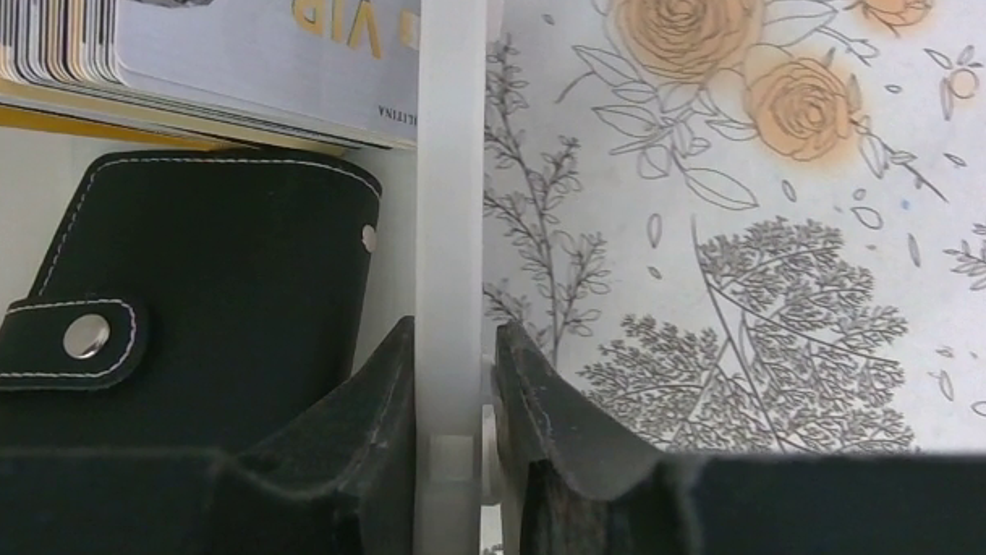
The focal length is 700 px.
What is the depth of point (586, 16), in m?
0.186
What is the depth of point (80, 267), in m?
0.160
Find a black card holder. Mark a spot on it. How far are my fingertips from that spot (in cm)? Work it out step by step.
Where the fingertips would meet: pixel (460, 335), depth ≈ 14.9 cm
Black card holder: pixel (178, 334), depth ≈ 15.2 cm
Forward = object depth − fingertip depth = 15.2 − 14.9 = 0.3 cm
Right of the fingertips ≈ -6.1 cm
Down from the fingertips ≈ 0.0 cm
Straight-line distance = √(forward² + right² + down²) = √(0.3² + (-6.1)² + 0.0²) = 6.1 cm
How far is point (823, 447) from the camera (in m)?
0.184
